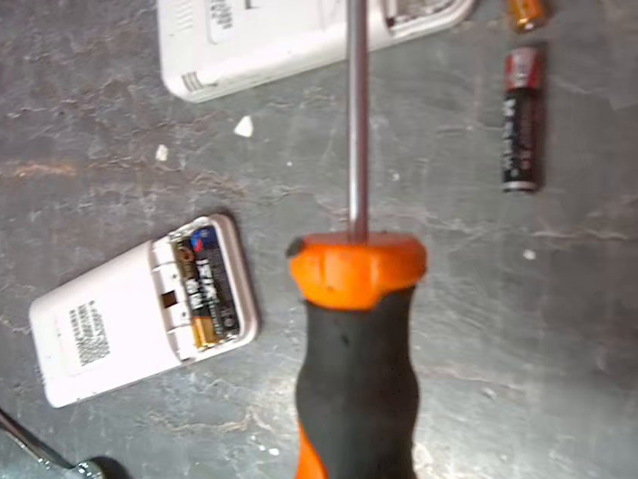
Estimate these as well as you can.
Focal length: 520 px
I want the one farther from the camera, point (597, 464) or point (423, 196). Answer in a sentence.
Ranking point (597, 464) and point (423, 196) by depth, the farther comes out as point (423, 196).

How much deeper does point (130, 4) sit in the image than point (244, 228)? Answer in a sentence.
From the camera, point (130, 4) is more distant than point (244, 228) by 3.7 centimeters.

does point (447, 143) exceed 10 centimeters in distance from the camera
Yes.

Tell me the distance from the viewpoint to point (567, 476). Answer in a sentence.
The distance between the lens and point (567, 476) is 15.7 centimeters.

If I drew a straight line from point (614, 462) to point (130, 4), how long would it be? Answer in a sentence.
A straight line from point (614, 462) to point (130, 4) would be 27.1 centimeters long.

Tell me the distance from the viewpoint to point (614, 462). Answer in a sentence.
Point (614, 462) is at a depth of 15.1 centimeters.

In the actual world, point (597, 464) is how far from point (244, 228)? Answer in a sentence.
A string stretched from point (597, 464) to point (244, 228) would measure 15.4 centimeters.

